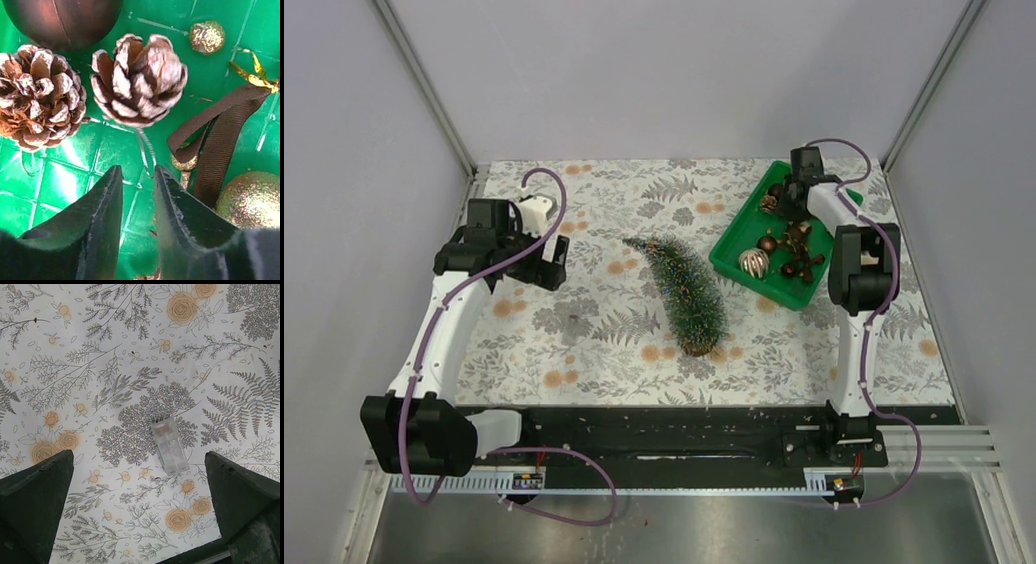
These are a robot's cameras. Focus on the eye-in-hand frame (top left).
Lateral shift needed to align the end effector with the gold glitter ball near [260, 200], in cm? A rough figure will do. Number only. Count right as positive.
5

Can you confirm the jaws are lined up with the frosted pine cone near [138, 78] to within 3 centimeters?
No.

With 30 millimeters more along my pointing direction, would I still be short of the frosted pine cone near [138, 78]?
No.

